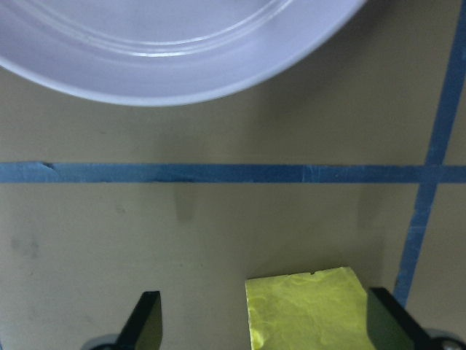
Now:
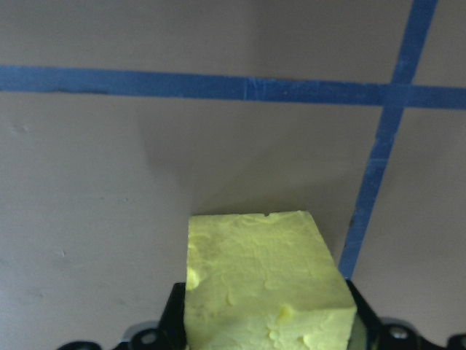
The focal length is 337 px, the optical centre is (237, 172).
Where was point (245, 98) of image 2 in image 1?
[303, 181]
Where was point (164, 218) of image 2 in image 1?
[231, 281]
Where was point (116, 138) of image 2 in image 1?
[196, 215]
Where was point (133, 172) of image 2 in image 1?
[208, 243]
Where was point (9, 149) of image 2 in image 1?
[110, 227]
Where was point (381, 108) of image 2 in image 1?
[417, 184]
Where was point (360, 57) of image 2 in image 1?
[397, 146]
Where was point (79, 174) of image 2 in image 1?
[164, 245]
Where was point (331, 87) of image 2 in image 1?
[374, 170]
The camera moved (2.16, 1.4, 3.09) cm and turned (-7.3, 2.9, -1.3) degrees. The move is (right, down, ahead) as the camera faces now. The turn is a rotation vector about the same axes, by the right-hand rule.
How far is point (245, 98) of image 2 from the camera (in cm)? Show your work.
Same point in image 1: (303, 181)
Lens distortion: small
Corrected for the turn = (303, 181) rotated by (7.3, -2.9, 1.3) degrees = (286, 139)
Disparity in x = 286 − 245 = 41 px
Pixels from centre = 286 − 237 = 49 px
Depth = (focal length × move right − pixels from centre × move ahead) / disparity = (337 × 2.16 − 49 × 3.09) / 41 = (727.92 − 151.41) / 41 = 576.51 / 41 = 14.1 cm
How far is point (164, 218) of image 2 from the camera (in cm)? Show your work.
Same point in image 1: (231, 281)
Lens distortion: small
Corrected for the turn = (231, 281) rotated by (7.3, -2.9, 1.3) degrees = (212, 235)
Disparity in x = 212 − 164 = 48 px
Pixels from centre = 212 − 237 = -25 px
Depth = (focal length × move right − pixels from centre × move ahead) / disparity = (337 × 2.16 − (-25) × 3.09) / 48 = (727.92 − (-77.25)) / 48 = 805.17 / 48 = 16.8 cm
